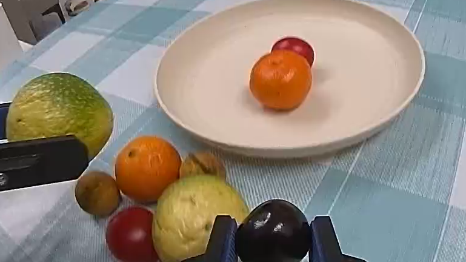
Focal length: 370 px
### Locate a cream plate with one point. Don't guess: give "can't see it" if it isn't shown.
(376,30)

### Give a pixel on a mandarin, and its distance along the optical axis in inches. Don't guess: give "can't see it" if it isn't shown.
(280,79), 9.7 inches

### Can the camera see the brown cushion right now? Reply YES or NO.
NO

